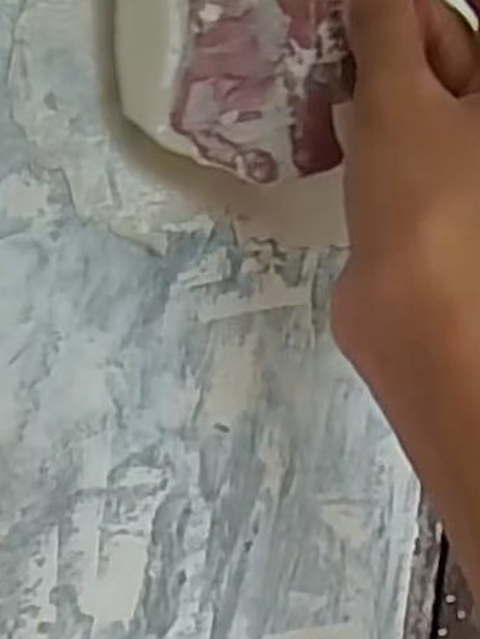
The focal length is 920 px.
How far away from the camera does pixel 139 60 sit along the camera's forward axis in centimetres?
28.9

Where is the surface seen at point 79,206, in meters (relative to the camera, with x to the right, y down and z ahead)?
(-0.053, -0.037, 0.300)

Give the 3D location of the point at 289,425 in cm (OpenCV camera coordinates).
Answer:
(1.8, 3.8, 32.9)

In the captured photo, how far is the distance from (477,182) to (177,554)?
0.160m

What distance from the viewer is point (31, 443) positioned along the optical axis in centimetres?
29.3

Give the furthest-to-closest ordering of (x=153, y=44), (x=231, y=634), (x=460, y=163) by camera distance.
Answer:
(x=231, y=634) → (x=153, y=44) → (x=460, y=163)

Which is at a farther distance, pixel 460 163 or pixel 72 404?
pixel 72 404

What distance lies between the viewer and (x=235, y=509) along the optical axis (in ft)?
1.055

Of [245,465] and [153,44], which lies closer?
[153,44]

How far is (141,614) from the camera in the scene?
30.8 centimetres

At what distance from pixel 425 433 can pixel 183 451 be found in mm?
99

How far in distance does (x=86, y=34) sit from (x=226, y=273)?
92 mm

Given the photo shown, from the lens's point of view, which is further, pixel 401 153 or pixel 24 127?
pixel 24 127

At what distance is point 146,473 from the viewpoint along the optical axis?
309mm

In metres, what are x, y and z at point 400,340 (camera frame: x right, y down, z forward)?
(0.041, 0.005, 0.240)

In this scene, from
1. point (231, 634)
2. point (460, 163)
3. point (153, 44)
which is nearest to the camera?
point (460, 163)

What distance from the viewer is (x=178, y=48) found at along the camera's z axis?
11.39 inches

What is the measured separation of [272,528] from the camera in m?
0.326

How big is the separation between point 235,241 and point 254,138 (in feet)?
0.140

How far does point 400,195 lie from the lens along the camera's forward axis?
9.46 inches

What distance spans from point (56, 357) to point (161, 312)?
39 millimetres

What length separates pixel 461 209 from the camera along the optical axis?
0.239 metres

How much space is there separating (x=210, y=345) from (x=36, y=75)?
4.18 inches
